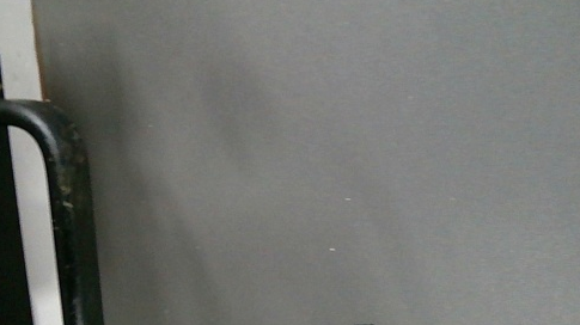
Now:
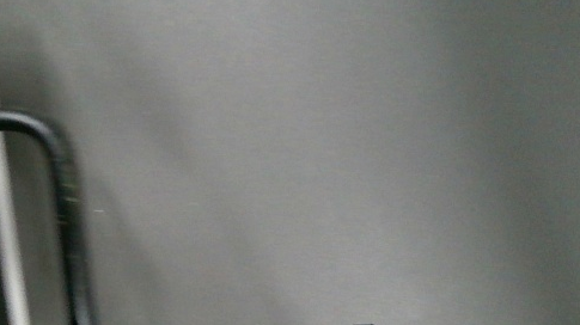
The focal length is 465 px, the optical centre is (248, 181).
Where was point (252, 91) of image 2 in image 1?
[541, 77]
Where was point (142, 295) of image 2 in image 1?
[386, 293]
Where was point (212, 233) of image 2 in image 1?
[472, 234]
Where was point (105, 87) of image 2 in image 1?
[372, 70]
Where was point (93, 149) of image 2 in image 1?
[352, 136]
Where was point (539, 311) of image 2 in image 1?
out of view
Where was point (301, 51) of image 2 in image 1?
out of view
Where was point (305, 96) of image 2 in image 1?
out of view
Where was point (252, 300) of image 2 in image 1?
[510, 313]
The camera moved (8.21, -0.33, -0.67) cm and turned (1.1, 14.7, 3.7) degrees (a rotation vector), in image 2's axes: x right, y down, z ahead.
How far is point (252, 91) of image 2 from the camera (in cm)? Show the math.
Same point in image 1: (541, 77)
Lens distortion: small
Without the rotation = (541, 77) rotated by (-1.1, -14.7, -3.7) degrees = (388, 84)
Parallax in x = 388 - 252 = 136 px
Pixels from centre = 388 - 248 = 140 px
Depth = (focal length · move right - pixels from centre · move ahead) / parallax = (465 · 8.21 - 140 · (-0.67)) / 136 = (3817.65 - (-93.8)) / 136 = 3911.45 / 136 = 28.8 cm
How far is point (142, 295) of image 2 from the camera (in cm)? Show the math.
Same point in image 1: (386, 293)
Lens distortion: small
Without the rotation = (386, 293) rotated by (-1.1, -14.7, -3.7) degrees = (270, 292)
Parallax in x = 270 - 142 = 128 px
Pixels from centre = 270 - 248 = 22 px
Depth = (focal length · move right - pixels from centre · move ahead) / parallax = (465 · 8.21 - 22 · (-0.67)) / 128 = (3817.65 - (-14.74)) / 128 = 3832.39 / 128 = 29.9 cm
